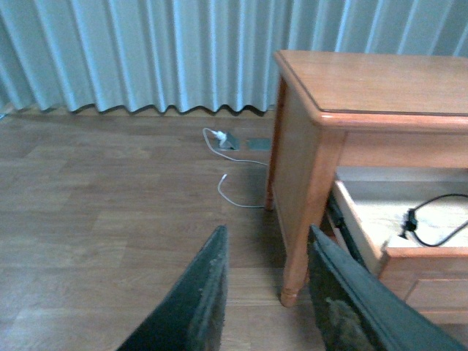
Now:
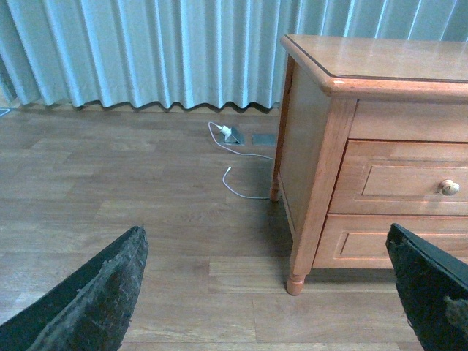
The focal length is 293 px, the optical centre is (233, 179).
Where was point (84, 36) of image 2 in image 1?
[77, 42]
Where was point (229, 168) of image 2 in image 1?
[224, 176]
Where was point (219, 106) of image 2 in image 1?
[214, 109]
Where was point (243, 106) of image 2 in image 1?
[238, 109]
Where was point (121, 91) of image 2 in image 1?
[115, 95]
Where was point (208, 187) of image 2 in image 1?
[204, 196]
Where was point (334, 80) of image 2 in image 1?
[323, 114]
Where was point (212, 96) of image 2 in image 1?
[207, 99]
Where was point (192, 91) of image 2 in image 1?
[187, 94]
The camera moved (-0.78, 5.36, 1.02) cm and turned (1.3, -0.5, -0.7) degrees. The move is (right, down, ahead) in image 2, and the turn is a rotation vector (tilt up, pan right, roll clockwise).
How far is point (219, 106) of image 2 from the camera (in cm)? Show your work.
In image 1: (214, 109)
Lens distortion: small
Corrected for the turn = (214, 109) rotated by (-1.3, 0.5, 0.7) degrees = (217, 116)
Disparity in y = 116 - 106 = 10 px
Pixels from centre = 116 - 179 = -63 px
Depth = (focal length * move down - pixels from centre * move ahead) / disparity = (293 * 5.36 - (-63) * 1.02) / 10 = (1570.48 - (-64.26)) / 10 = 1634.74 / 10 = 163.5 cm
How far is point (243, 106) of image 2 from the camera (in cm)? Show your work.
In image 1: (238, 109)
Lens distortion: small
Corrected for the turn = (238, 109) rotated by (-1.3, 0.5, 0.7) degrees = (241, 116)
Disparity in y = 116 - 106 = 10 px
Pixels from centre = 116 - 179 = -63 px
Depth = (focal length * move down - pixels from centre * move ahead) / disparity = (293 * 5.36 - (-63) * 1.02) / 10 = (1570.48 - (-64.26)) / 10 = 1634.74 / 10 = 163.5 cm
